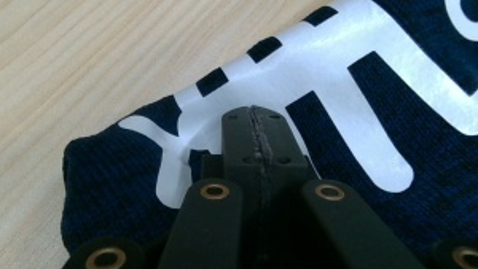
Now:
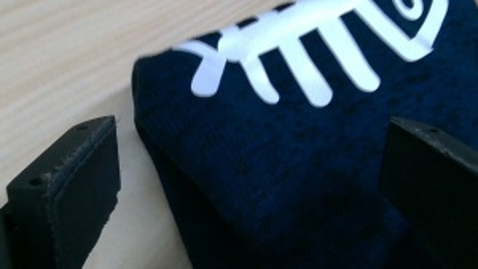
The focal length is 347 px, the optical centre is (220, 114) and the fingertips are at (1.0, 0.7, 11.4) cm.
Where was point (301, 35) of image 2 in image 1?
[289, 103]
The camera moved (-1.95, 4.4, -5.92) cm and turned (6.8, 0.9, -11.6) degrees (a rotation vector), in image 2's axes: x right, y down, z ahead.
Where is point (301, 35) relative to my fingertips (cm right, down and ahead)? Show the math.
In image 1: (289, 103)
Lens distortion: small
With the camera's turn undone = (289, 103) rotated by (-6.8, -0.9, 11.6) degrees = (280, 158)
Shift in y = 158 - 35 = 123 px
Pixels from centre = 158 - 114 = 44 px
Depth = (focal length * move down - pixels from centre * move ahead) / shift = (347 * 4.4 - 44 * (-5.92)) / 123 = (1526.8 - (-260.48)) / 123 = 1787.28 / 123 = 14.5 cm
Right of the camera = (x - centre x) * depth / focal length = (301 - 220) * 14.5 / 347 = 3.4 cm
Down from the camera = (y - centre y) * depth / focal length = (35 - 114) * 14.5 / 347 = -3.3 cm
Offset = (right, down, depth) - fingertips = (3.4, -3.3, 14.5) - (1.0, 0.7, 11.4) = (2.4, -4.0, 3.1) cm
Between the fingers? no
